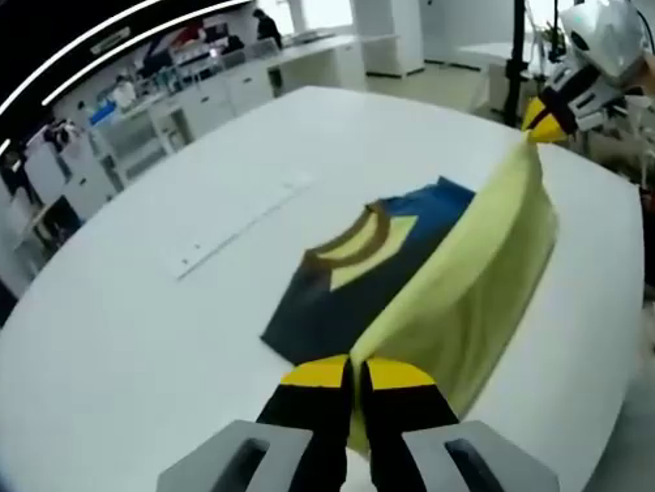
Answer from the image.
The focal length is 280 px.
(1) Could you estimate how far the collar seen at (356, 239) is from the camera? No need to be exact.
Solution: ~37 centimeters
(2) Give the depth of the garment seen at (356, 279) relative to the camera. No need to be exact.
Solution: ~32 centimeters
(3) I'd like to know how much farther the pale strip seen at (245, 214) is than the spot at pixel (243, 359) from where the camera is. No need to be exact.
Solution: ~18 centimeters
(4) How far away from the viewer does the spot at pixel (208, 110) sit? No need to be exact.
Solution: ~190 centimeters
(5) Tell me how far into the scene the spot at pixel (454, 58) sits, measured from the camera. No need to be exact.
Solution: ~349 centimeters
